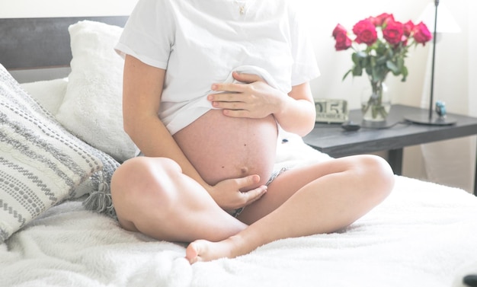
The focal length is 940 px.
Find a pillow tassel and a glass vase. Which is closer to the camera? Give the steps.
Pillow tassel: pixel (100, 200), depth ≈ 250.5 cm
Glass vase: pixel (376, 103), depth ≈ 381.0 cm
Comparison: 250.5 < 381.0
Answer: pillow tassel
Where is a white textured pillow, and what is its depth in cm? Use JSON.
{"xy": [97, 90], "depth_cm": 282.8}
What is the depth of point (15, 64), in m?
3.121
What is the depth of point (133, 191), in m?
2.258
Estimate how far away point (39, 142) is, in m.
2.491
